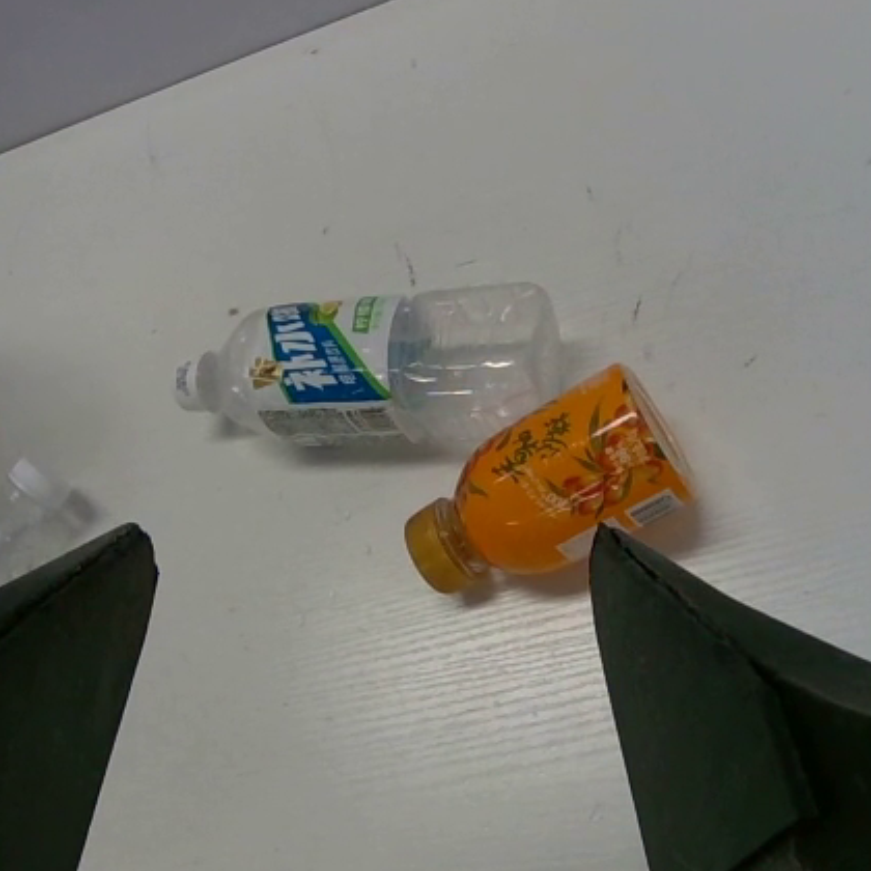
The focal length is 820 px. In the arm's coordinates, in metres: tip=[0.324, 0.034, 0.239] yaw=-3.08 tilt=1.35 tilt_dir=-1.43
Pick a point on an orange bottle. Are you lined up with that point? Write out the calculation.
Orange bottle: at (596, 459)
Spot straight below the gripper: (567, 716)
Error right in the image ≈ 0.028 m
Error up in the image ≈ 0.084 m
Image right, in the arm's axes = (cos(yaw), sin(yaw)) = (cos(-3.08), sin(-3.08)) = (-0.998, -0.062)
Image up, in the arm's axes = (-sin(yaw), cos(yaw)) = (0.062, -0.998)
Move = error right * image right + error up * image up = 0.028 * (-0.998, -0.062) + 0.084 * (0.062, -0.998) = (-0.023, -0.086) m
Target = tip + move = (0.324, 0.034) + (-0.023, -0.086) = (0.301, -0.052) m
Length of the move = sqrt((-0.023)^2 + (-0.086)^2) = 0.089 m
Lined up (within 0.02 m)? 0.089 >= 0.02, so no
